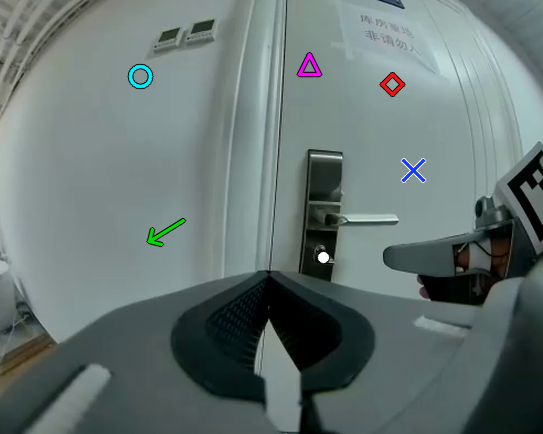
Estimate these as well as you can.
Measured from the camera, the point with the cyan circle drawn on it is 0.281 metres away.
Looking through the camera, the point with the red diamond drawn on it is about 0.264 metres away.
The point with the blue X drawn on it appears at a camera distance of 0.292 metres.
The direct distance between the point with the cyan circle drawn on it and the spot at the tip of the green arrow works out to 0.439 metres.
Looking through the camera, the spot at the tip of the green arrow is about 0.336 metres away.
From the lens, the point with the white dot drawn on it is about 0.318 metres away.
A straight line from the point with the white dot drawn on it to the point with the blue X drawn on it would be 0.272 metres long.
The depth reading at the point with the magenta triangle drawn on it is 0.271 metres.
